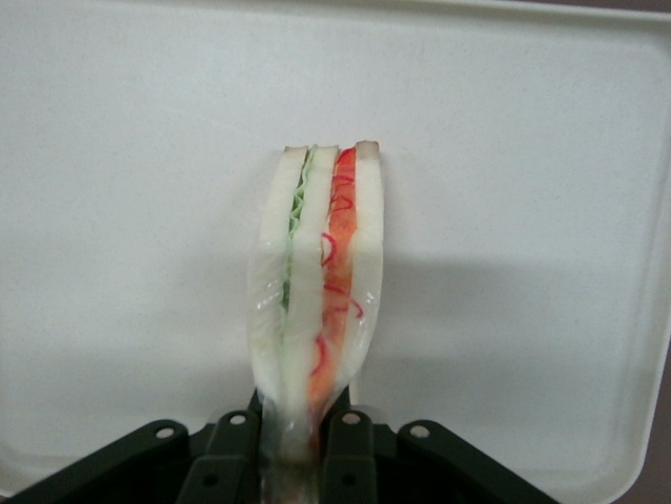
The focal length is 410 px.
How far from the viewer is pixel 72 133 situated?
0.197 meters

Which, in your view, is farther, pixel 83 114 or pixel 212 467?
pixel 83 114

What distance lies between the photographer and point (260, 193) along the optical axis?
206 millimetres

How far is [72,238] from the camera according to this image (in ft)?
0.676

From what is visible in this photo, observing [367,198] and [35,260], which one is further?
[35,260]

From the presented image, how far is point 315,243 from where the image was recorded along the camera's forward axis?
0.468 feet

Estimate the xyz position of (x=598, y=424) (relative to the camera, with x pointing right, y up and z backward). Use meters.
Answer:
(0.151, -0.097, -0.235)

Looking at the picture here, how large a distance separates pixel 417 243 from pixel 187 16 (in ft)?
0.514

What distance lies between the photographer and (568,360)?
228mm

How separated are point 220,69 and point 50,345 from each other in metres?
0.169

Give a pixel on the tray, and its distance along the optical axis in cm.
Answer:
(126, 210), 20.5 cm

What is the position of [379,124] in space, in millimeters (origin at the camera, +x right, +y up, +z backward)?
(20, 66, -202)

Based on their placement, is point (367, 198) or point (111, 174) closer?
point (367, 198)

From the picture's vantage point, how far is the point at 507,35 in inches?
7.78

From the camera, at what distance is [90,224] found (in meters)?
0.205

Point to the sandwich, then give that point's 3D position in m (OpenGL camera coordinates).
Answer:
(320,285), at (-0.006, -0.009, -0.138)

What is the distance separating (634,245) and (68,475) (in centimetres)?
26.0

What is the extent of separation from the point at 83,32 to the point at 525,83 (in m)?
0.214

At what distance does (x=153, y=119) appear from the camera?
0.649 ft
